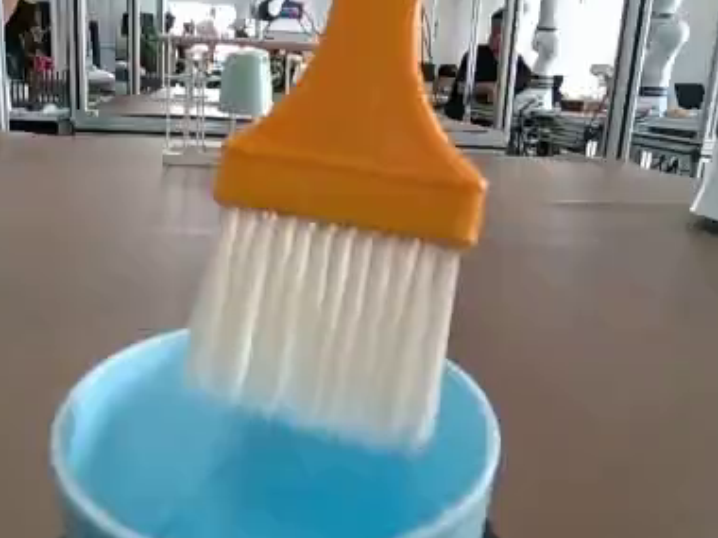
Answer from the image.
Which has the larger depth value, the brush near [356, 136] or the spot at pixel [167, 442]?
spot at pixel [167, 442]

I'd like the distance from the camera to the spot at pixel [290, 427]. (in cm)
14.6

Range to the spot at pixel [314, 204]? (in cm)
10.9

